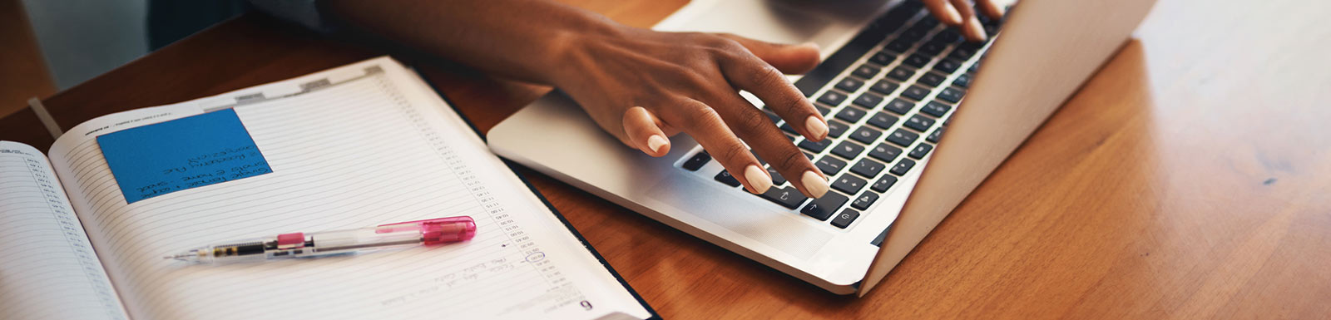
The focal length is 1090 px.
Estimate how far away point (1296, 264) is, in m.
0.52
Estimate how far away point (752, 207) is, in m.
0.53
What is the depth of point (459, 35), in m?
0.66
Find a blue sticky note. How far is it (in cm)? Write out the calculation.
Position in the image: (181, 155)
Endpoints: (106, 164), (257, 146)
Apparent span = √((257 - 106)² + (164 - 146)²) = 152 px
Physical span ≈ 7.5 cm
Depth = focal length · physical span / apparent span = 1090 · 7.5 / 152 = 53.8 cm
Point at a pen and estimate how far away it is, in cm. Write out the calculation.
Position in the image: (337, 242)
Endpoints: (166, 258), (476, 226)
Apparent span = √((476 - 166)² + (258 - 226)²) = 312 px
Physical span ≈ 13.8 cm
Depth = focal length · physical span / apparent span = 1090 · 13.8 / 312 = 48.2 cm
